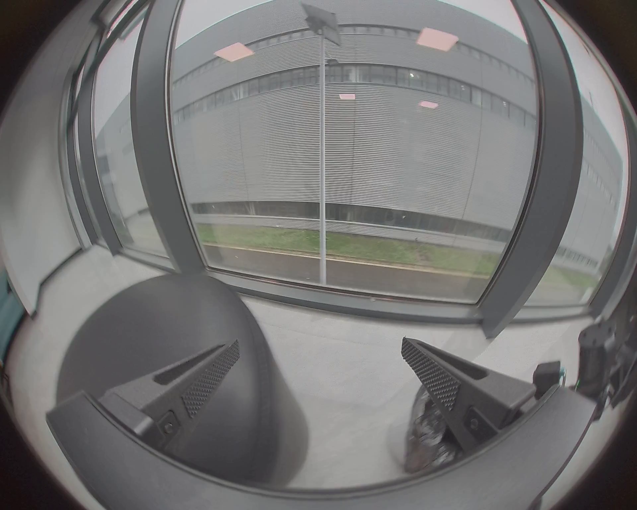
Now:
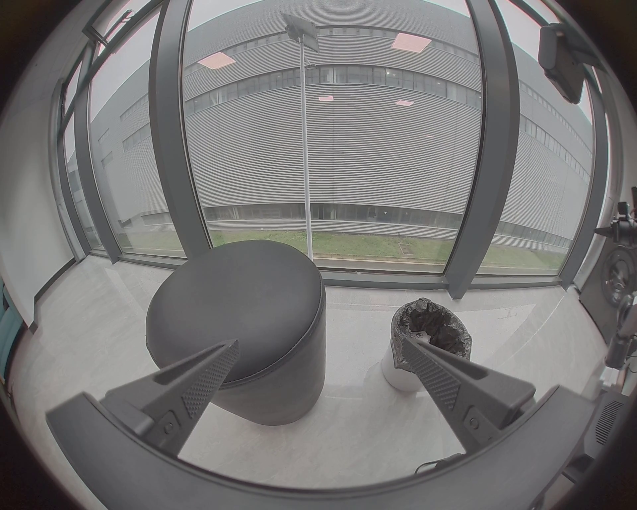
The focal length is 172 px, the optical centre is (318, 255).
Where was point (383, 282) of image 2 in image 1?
[403, 313]
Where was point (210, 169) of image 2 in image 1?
[195, 161]
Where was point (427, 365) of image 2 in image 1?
on the gripper
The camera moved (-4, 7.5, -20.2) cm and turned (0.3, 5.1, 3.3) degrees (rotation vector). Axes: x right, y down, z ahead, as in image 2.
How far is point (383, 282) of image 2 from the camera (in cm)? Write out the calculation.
In image 1: (403, 313)
Lens distortion: too large to triangulate
Estimated depth ≈ 85.6 cm
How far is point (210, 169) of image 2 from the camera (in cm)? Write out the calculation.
In image 1: (195, 161)
Lens distortion: too large to triangulate
Estimated depth ≈ 72.7 cm
